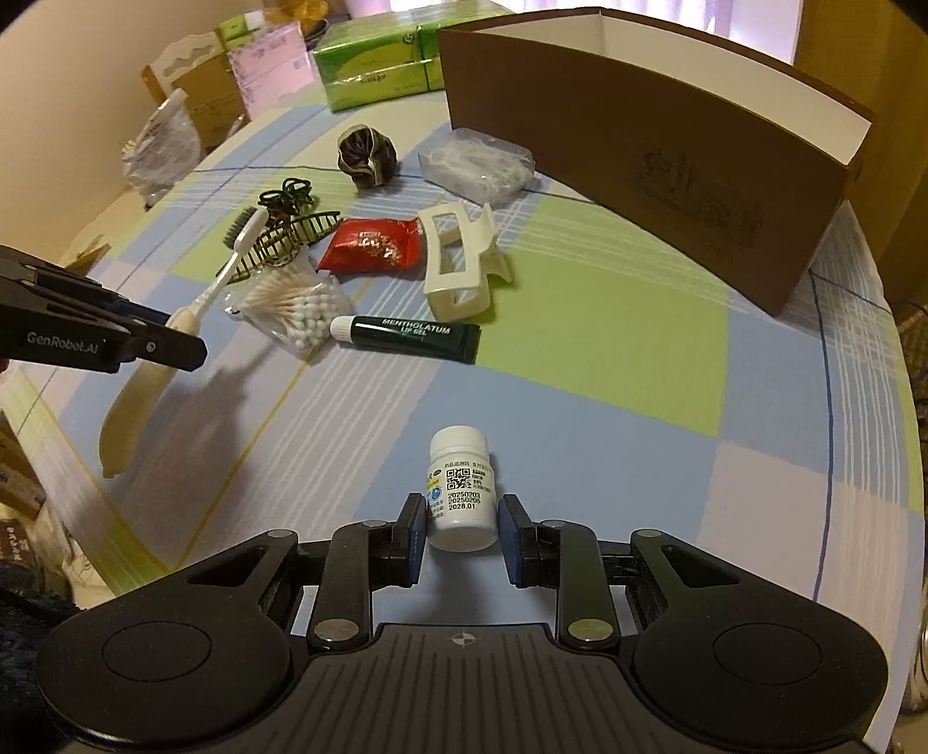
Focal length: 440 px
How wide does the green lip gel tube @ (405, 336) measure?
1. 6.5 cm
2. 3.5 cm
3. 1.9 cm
3
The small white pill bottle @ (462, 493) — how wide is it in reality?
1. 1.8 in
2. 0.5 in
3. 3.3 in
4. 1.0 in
4
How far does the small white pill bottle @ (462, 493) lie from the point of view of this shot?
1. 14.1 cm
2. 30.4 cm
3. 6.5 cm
1
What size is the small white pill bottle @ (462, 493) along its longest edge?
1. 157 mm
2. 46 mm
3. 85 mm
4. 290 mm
2
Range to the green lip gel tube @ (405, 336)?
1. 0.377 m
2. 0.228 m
2
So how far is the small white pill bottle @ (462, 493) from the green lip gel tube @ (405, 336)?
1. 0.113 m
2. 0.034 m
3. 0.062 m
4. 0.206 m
1
